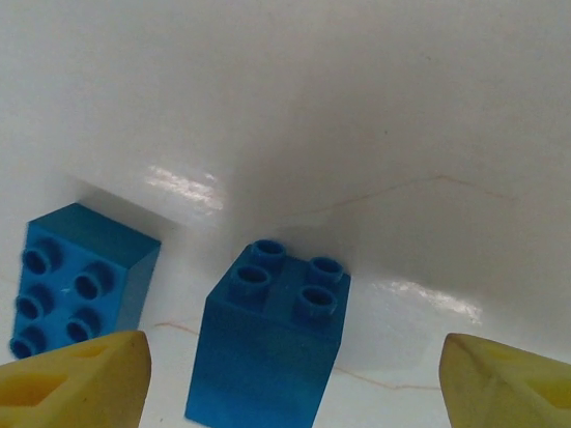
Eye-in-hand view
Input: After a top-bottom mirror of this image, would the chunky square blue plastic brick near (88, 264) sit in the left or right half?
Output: left
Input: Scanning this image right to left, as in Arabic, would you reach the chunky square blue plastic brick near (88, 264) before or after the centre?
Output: after
